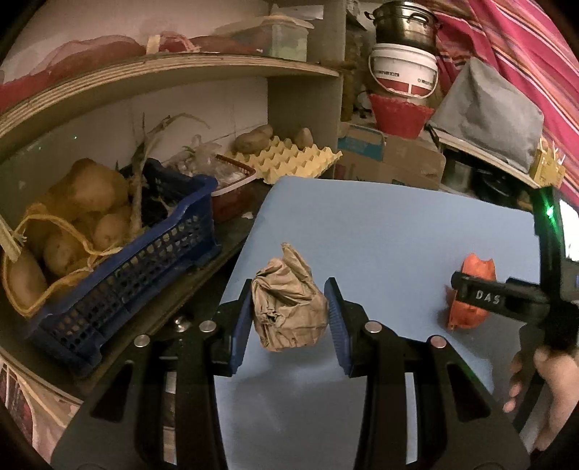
nearest pick (the blue mat at 398,224, the crumpled brown paper wad at 290,311): The crumpled brown paper wad
camera-to-white bucket at 404,70 distance: 621mm
3D dist the white bucket at 404,70 to the blue mat at 398,224: 756mm
farther from camera (the surface at 381,265 vs the surface at 252,351): The surface at 381,265
the surface at 114,176 depth: 244mm
measured distance the crumpled brown paper wad at 290,311 to the surface at 199,276: 265mm
straight-line distance the surface at 114,176 to the surface at 381,265: 379mm
